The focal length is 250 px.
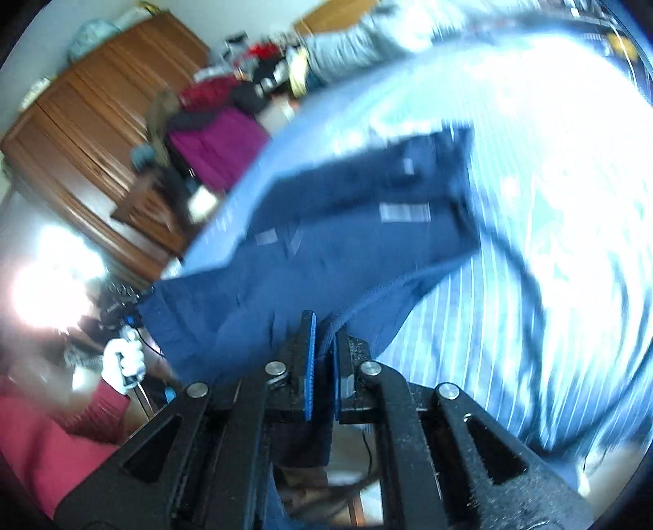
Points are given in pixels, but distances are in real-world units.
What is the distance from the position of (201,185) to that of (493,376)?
1.416 m

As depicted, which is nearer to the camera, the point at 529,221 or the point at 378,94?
the point at 529,221

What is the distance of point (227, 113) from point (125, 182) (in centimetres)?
79.0

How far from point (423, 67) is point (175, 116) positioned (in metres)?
1.177

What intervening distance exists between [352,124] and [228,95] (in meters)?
0.968

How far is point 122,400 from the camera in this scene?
1.139 feet

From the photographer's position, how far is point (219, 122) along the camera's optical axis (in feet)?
3.836

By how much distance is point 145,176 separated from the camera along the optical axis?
1.230 metres

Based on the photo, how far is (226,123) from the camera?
3.943 ft

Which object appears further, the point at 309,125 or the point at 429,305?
the point at 309,125

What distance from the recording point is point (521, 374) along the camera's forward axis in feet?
0.540

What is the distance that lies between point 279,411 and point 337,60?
58.88 inches

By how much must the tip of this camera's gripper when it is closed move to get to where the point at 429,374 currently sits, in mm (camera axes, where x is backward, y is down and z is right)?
(-92, 73, 111)

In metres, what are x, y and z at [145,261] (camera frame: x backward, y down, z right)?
(-1.309, -0.025, -1.079)

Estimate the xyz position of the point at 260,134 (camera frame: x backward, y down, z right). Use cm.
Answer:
(-135.7, -78.9, -35.2)

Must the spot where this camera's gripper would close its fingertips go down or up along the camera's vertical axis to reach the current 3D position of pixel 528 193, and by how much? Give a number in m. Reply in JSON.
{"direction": "up", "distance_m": 0.133}

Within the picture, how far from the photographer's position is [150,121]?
1.100m

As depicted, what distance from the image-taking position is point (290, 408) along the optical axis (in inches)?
2.82

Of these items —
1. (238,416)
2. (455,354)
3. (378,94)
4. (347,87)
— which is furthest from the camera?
(347,87)

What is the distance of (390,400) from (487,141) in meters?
0.457

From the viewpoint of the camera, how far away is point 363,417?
0.073 metres

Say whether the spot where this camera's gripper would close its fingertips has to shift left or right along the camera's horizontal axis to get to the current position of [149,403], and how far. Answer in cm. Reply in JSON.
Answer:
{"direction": "left", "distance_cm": 70.8}

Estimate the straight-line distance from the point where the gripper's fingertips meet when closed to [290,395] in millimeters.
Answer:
53

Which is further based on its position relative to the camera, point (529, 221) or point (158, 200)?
point (158, 200)

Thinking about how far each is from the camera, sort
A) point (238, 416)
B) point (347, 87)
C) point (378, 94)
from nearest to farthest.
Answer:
point (238, 416)
point (378, 94)
point (347, 87)

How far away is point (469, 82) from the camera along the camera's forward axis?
0.458 meters

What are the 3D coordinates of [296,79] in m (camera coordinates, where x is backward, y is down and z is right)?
(-1.228, -1.127, -0.136)
